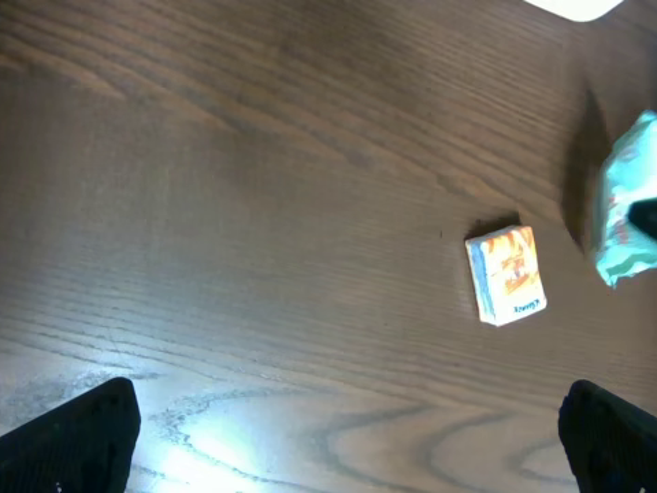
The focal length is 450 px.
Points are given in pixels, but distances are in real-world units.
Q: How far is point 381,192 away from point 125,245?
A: about 19.3cm
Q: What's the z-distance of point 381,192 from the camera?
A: about 35.8cm
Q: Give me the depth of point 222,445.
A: about 33.3cm
